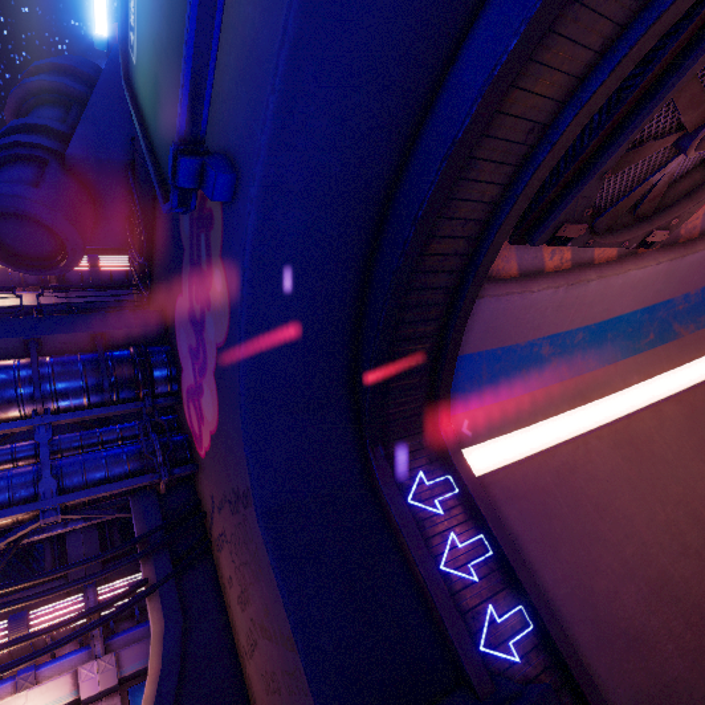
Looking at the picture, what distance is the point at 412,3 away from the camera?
206 inches

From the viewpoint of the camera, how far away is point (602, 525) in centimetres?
1132

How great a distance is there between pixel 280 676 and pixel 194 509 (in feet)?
16.7

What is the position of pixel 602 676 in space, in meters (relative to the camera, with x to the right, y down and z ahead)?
(5.20, 6.78, 8.98)

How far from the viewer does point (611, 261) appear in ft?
42.3

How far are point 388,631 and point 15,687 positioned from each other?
34.4ft

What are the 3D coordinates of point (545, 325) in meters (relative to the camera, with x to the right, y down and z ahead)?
(5.39, -0.75, 12.16)

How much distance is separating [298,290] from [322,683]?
639cm

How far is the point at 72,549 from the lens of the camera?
12.7m

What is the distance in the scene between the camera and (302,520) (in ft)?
26.2

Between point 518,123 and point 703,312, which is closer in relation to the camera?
point 518,123

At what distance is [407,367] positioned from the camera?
377 inches

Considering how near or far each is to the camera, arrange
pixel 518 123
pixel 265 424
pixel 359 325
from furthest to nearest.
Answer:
pixel 359 325, pixel 265 424, pixel 518 123

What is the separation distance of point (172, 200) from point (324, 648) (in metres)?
7.80

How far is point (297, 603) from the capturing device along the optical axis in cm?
709

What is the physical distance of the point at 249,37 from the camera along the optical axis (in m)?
5.60

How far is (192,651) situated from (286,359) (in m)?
7.49

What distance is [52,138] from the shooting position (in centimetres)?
1169

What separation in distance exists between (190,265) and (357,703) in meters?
8.89

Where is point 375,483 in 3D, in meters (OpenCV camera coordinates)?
(0.47, 2.75, 8.90)

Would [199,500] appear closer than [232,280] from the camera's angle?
No

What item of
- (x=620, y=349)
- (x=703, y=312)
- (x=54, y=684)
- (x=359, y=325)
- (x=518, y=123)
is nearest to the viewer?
(x=518, y=123)
